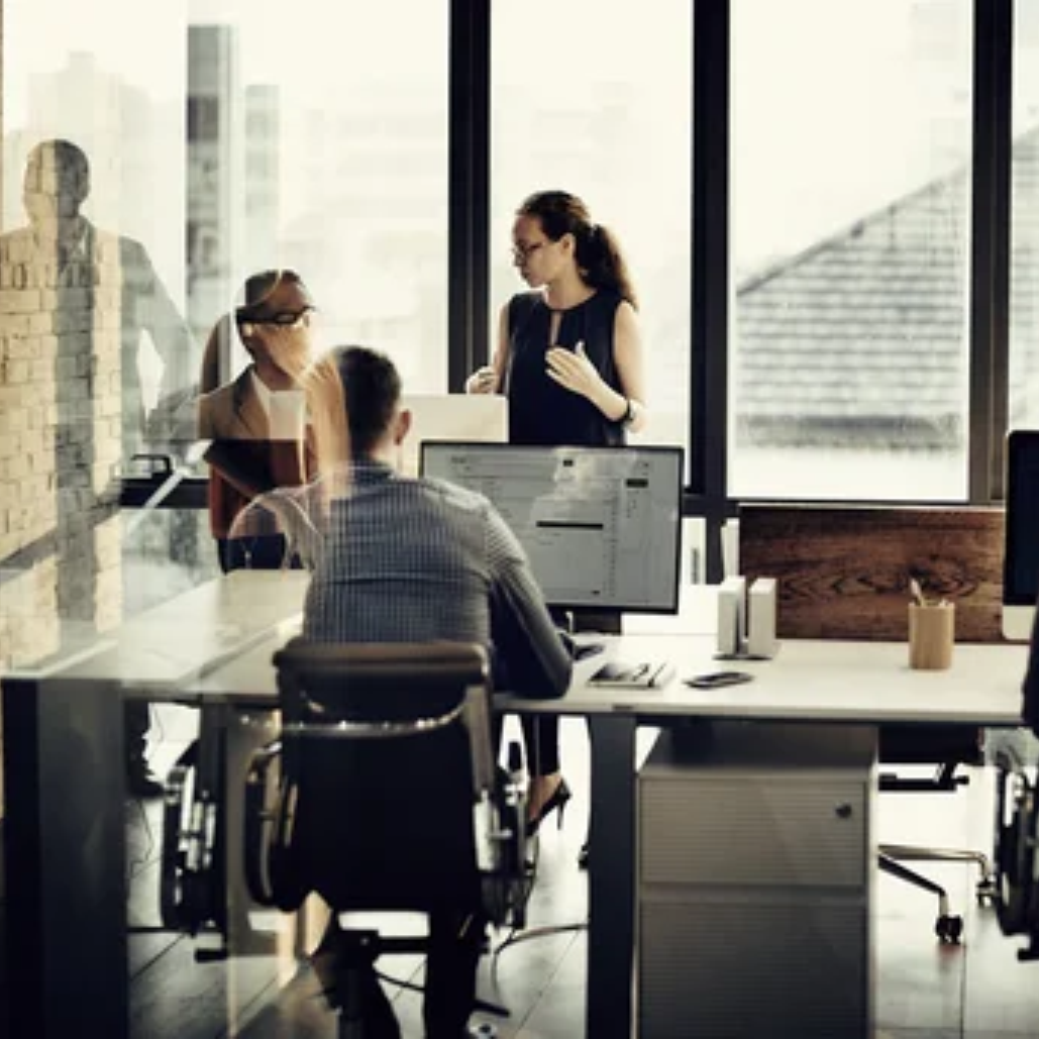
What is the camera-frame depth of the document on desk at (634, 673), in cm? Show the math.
Edge pixels: (592, 675), (668, 675)
Physical size across the view ≈ 14.3 cm
Size in the image = 668 - 592 = 76 px
Focal length ≈ 2490 px
Depth = focal length * physical size / size in the image = 2490 * 14.3 / 76 = 468.5 cm
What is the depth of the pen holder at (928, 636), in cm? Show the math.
Edge pixels: (931, 601), (931, 671)
Physical size across the view ≈ 13.4 cm
Size in the image = 671 - 601 = 70 px
Depth = focal length * physical size / size in the image = 2490 * 13.4 / 70 = 476.7 cm
